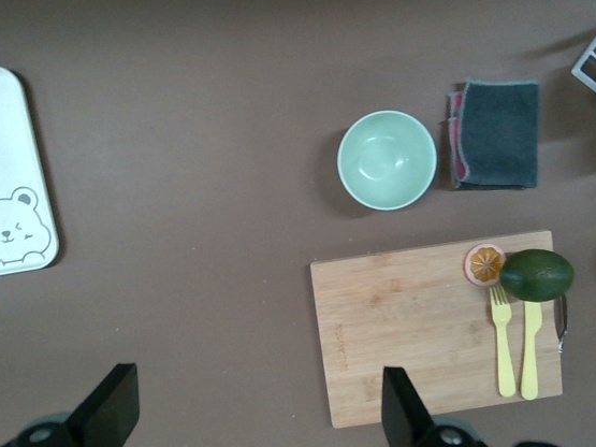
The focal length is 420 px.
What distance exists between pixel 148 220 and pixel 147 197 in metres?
0.03

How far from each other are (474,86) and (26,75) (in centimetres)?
58.2

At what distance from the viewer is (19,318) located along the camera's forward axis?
0.57 meters

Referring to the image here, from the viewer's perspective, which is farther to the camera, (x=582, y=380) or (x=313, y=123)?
(x=582, y=380)

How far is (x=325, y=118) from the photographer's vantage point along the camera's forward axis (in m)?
0.55

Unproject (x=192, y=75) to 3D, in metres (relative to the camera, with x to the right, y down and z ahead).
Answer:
(-0.137, -0.193, 0.539)

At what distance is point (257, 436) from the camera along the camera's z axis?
0.59 meters

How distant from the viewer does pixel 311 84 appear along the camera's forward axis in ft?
1.79

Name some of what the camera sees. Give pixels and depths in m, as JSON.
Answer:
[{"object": "cutting board", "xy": [433, 326], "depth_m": 0.569}, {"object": "avocado", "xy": [536, 274], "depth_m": 0.506}, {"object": "orange slice", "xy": [483, 264], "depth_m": 0.557}]

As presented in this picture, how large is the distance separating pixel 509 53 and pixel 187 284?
52.9 centimetres

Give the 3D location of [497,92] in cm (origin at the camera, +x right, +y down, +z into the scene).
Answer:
(25.8, -16.8, 53.7)

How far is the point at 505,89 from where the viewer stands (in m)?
0.54

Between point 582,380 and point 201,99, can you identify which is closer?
point 201,99

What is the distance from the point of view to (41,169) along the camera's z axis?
0.54 m

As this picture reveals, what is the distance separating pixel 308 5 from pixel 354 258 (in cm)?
33.4

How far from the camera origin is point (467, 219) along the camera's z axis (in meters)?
0.57

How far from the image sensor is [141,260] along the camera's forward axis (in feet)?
1.85
